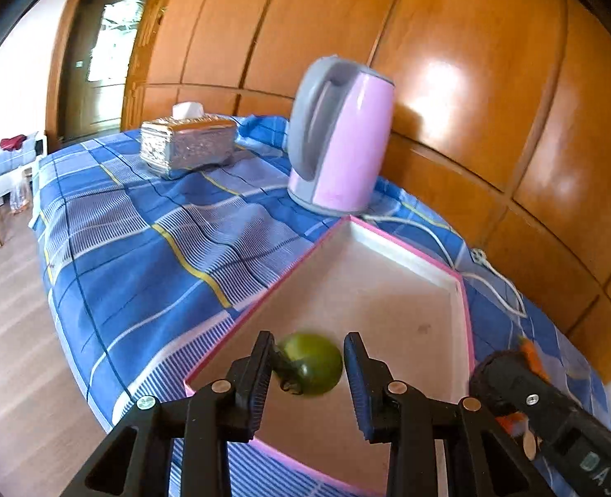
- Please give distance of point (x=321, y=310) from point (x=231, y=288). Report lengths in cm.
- Around 8.2 cm, point to point.
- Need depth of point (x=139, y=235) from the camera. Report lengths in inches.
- It's about 9.5 in away.
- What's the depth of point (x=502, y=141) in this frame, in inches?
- About 14.4 in.
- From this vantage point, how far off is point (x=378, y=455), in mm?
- Depth: 121 mm.
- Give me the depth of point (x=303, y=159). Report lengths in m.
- It's roughly 0.325 m from the lens.
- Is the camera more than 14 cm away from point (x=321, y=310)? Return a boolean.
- True
